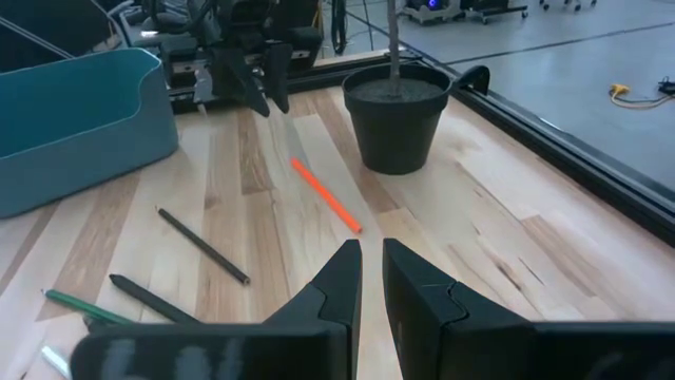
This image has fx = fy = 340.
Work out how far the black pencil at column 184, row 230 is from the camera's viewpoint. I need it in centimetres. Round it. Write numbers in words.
thirty-six centimetres
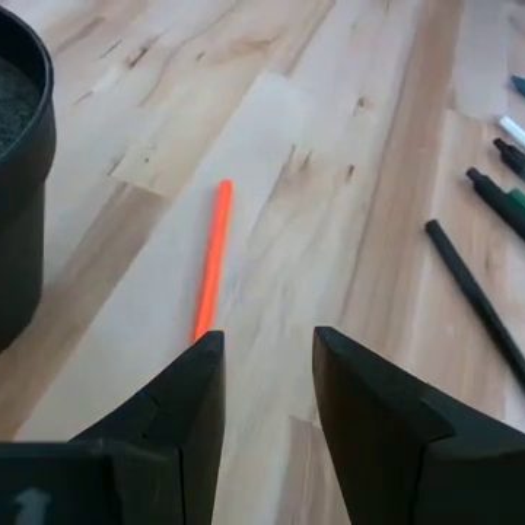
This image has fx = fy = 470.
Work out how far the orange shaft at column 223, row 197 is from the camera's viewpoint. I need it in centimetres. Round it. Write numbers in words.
twenty-five centimetres
